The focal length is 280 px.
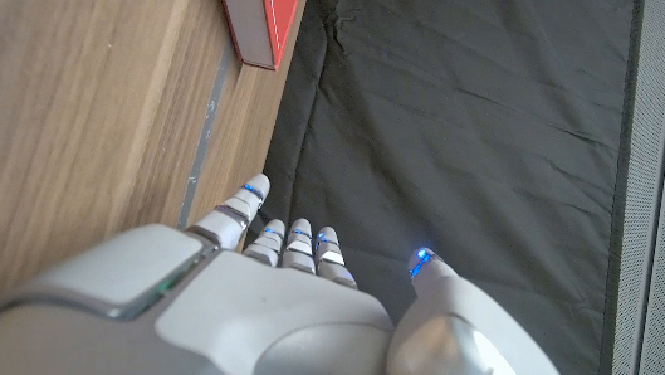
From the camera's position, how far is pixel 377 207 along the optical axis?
1.819 feet

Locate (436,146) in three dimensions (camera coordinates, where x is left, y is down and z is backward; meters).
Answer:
(-0.226, -0.080, -0.585)

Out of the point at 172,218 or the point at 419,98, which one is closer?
the point at 172,218

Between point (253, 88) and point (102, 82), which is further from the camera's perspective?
point (253, 88)

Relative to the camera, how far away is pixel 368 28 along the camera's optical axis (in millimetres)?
599

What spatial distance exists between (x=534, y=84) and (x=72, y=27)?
2.610 feet

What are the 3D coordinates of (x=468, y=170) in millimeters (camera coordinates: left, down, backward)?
(-298, -34, -588)

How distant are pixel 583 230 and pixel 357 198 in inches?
21.48

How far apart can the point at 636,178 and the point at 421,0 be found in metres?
1.250

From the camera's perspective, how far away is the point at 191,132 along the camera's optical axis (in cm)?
23.5

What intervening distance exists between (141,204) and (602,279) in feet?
2.882

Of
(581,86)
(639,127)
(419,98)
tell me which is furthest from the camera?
(639,127)

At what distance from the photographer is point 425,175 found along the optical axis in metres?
0.574

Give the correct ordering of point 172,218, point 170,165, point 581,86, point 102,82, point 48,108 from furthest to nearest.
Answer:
point 581,86 > point 172,218 > point 170,165 > point 102,82 > point 48,108

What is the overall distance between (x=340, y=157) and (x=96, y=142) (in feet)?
1.423

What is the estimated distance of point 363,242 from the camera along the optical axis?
1.780 feet

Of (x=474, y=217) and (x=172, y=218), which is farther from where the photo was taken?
(x=474, y=217)

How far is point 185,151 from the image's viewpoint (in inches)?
9.05

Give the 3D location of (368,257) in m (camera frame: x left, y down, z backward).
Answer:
(-0.074, 0.128, -0.540)

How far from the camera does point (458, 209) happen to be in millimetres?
574

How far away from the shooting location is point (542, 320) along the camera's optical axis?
22.30 inches

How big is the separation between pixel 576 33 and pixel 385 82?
527mm

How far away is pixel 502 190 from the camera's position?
1.943 ft
